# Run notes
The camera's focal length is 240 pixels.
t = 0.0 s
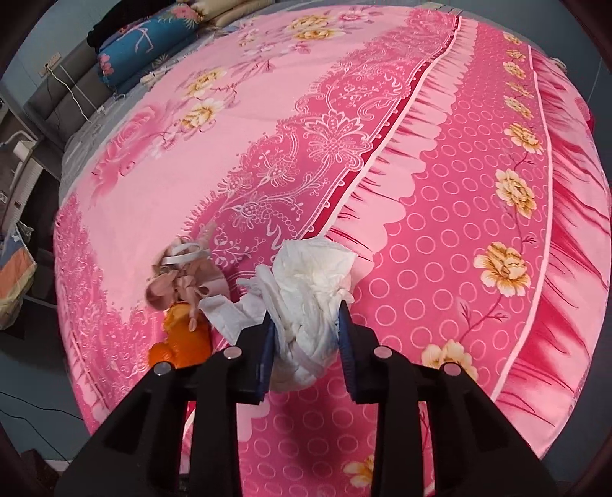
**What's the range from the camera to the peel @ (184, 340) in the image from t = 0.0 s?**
Roughly 13.9cm.

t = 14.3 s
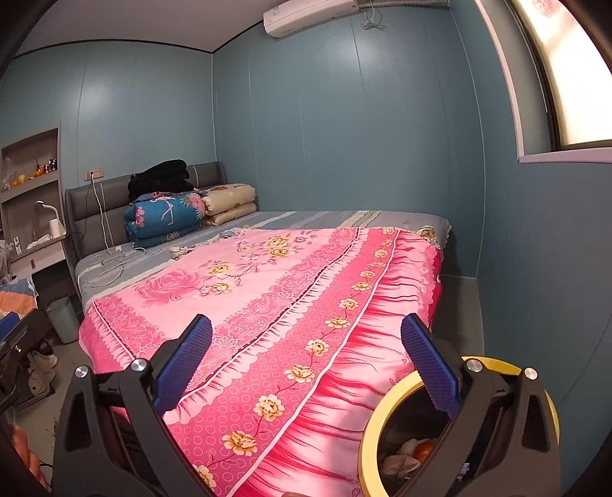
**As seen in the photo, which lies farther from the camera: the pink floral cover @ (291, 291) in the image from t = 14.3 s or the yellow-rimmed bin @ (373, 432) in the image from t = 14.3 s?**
The pink floral cover.

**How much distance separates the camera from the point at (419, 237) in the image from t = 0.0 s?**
Roughly 15.9cm.

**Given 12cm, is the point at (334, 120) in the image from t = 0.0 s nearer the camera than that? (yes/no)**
No.

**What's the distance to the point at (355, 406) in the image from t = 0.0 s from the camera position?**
Roughly 12.4cm.

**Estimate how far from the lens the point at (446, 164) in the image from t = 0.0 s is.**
Roughly 17.4cm.

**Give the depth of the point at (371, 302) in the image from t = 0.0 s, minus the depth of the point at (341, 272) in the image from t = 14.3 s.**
-59.8cm.

